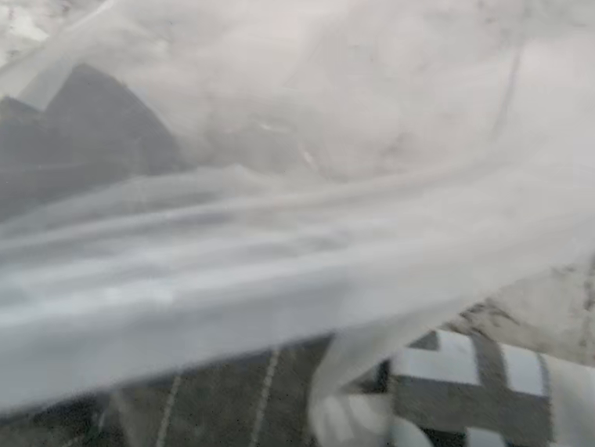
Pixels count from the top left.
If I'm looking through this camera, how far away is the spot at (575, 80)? Measured from the camera, the spot at (575, 80) is 174 mm away.
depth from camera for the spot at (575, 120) The spot at (575, 120) has a depth from the camera of 172 mm.
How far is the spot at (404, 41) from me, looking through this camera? The estimated depth of the spot at (404, 41) from the camera is 180 mm.
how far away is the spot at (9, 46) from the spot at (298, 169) The actual distance between the spot at (298, 169) and the spot at (9, 46) is close to 123 mm.
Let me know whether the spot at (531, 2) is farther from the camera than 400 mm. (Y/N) N
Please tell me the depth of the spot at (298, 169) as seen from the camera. Measured from the camera, the spot at (298, 169) is 176 mm away.
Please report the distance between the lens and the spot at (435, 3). The spot at (435, 3) is at a depth of 181 mm.
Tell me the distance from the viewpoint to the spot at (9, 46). The distance between the lens and the spot at (9, 46) is 189 mm.
